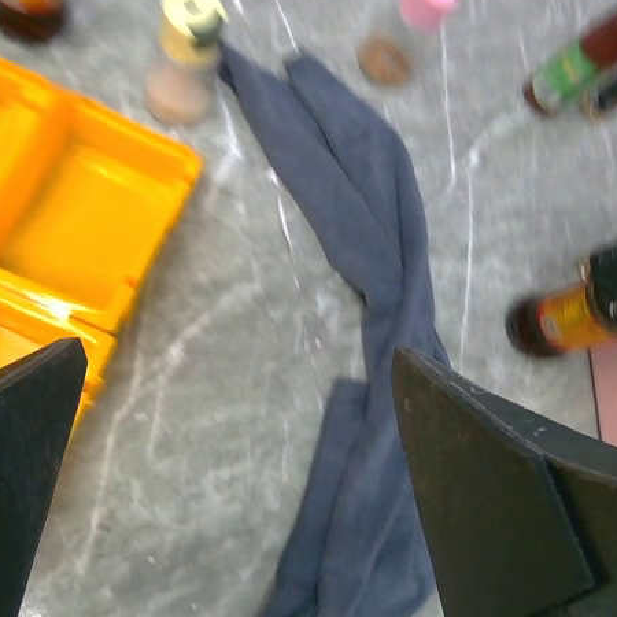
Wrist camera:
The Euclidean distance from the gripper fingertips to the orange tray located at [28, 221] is 32.9 cm.
